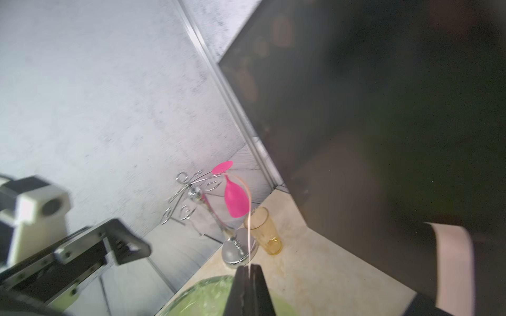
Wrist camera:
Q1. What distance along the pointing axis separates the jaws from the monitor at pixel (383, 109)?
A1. 2.3 inches

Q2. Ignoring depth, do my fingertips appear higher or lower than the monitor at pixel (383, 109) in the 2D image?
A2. lower

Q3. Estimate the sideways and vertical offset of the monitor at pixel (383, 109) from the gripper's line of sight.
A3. right: 3.3 inches; up: 2.6 inches

